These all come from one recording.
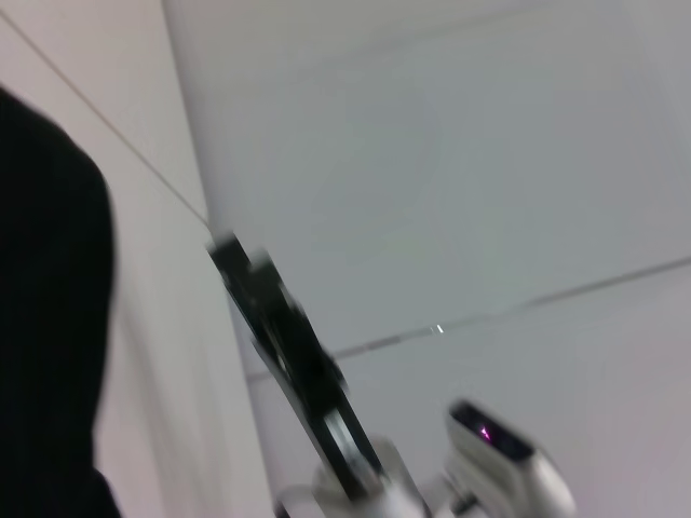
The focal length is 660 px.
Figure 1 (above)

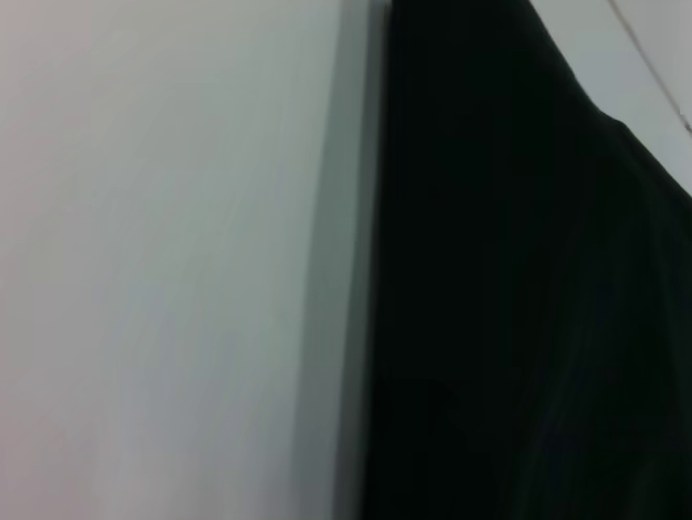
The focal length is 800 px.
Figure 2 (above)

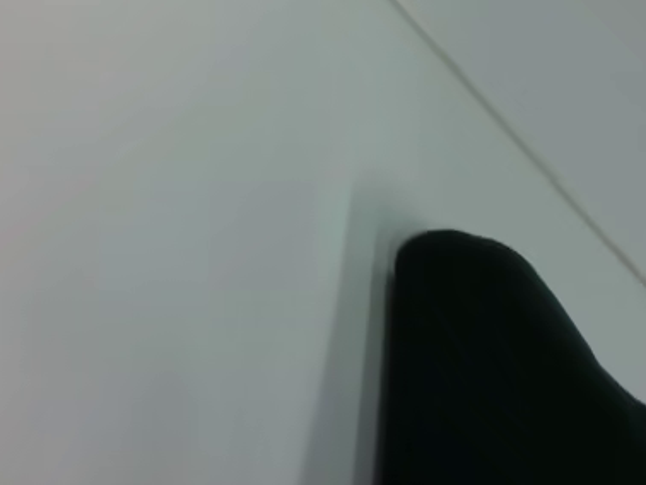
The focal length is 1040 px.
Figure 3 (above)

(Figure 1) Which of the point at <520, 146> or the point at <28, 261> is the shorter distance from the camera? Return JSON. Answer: {"answer": "point at <28, 261>"}
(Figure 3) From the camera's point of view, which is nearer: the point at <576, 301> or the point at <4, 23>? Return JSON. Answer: {"answer": "point at <4, 23>"}
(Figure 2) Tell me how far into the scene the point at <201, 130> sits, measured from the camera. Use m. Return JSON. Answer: {"answer_m": 0.172}
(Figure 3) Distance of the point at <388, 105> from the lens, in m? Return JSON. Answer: {"answer_m": 0.311}
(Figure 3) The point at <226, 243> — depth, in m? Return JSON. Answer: {"answer_m": 0.234}
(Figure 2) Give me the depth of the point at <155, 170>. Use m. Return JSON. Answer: {"answer_m": 0.161}
